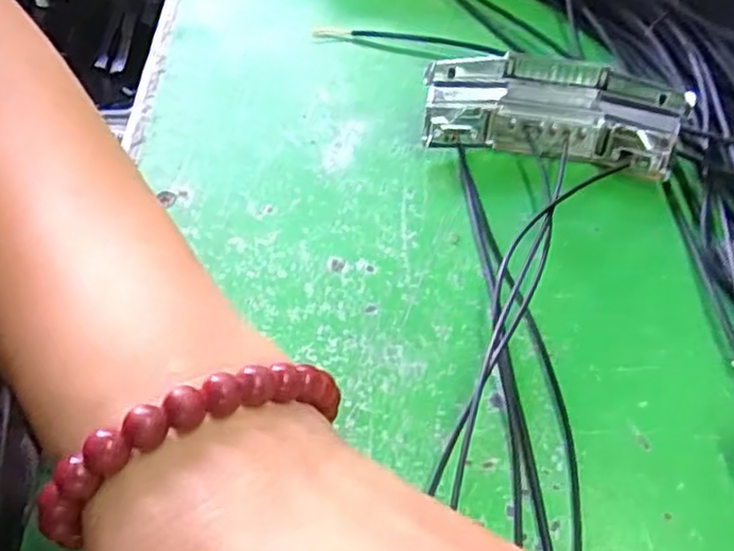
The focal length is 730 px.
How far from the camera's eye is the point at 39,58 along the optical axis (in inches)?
8.63

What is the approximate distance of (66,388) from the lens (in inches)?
5.48

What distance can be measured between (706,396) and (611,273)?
0.175ft

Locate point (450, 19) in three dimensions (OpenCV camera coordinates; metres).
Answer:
(0.040, -0.124, 0.352)

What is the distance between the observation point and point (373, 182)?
11.45 inches

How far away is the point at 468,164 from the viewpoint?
294 millimetres

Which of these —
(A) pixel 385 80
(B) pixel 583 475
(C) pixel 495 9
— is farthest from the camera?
(C) pixel 495 9

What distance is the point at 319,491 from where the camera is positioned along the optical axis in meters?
0.13

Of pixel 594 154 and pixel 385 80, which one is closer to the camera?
pixel 594 154

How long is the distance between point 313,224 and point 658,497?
0.493ft

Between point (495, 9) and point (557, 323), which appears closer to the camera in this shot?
point (557, 323)

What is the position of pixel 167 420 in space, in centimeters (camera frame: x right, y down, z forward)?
(-3.6, 2.6, 13.2)

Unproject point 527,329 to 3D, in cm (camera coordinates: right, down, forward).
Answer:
(5.4, 1.8, 24.5)

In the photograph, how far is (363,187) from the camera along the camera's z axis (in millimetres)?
290

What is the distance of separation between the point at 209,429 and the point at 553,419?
4.98 inches

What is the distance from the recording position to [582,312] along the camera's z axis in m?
0.25

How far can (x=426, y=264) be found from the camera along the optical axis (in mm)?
264

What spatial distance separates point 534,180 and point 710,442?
116mm

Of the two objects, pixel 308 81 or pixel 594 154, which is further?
pixel 308 81

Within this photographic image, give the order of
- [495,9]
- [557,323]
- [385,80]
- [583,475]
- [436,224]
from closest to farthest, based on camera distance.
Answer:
[583,475]
[557,323]
[436,224]
[385,80]
[495,9]

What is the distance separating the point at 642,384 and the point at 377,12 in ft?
0.74

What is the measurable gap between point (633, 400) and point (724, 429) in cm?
2.7

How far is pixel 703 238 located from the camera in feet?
0.87
